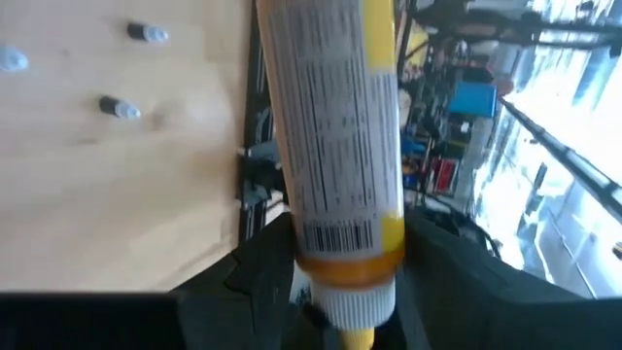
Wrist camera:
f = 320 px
the spot at pixel (528,60) rearward offset from the yellow bottle at (334,136)	392.9 centimeters.
depth at the spot at pixel (394,262)	9.0 centimeters.
deeper object, the spot at pixel (66,42) vs the spot at pixel (293,257)	The spot at pixel (66,42).
viewer distance to the spot at pixel (574,204)	390.9 centimeters.
depth reading for the spot at pixel (169,187)	46.5 centimeters.
measured depth of the spot at pixel (44,193)	31.4 centimeters.
